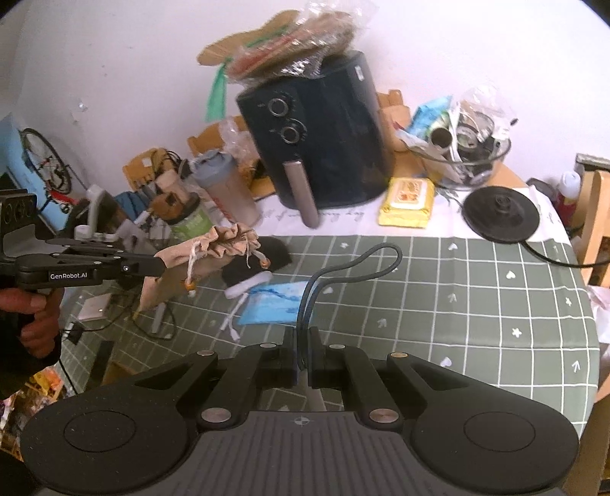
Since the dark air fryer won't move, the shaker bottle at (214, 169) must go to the right in the image to meet it.
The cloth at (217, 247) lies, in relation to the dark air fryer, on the left side of it in the image.
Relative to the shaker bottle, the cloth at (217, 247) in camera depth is closer.
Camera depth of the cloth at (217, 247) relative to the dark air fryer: closer.
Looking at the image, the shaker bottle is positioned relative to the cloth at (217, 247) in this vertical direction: up.
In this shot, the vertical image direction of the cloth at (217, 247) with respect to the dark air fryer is down.
